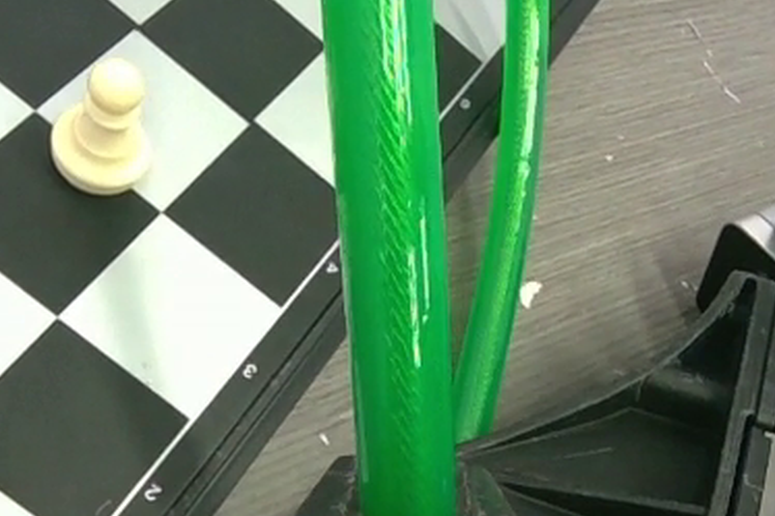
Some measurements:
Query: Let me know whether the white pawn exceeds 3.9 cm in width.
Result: nope
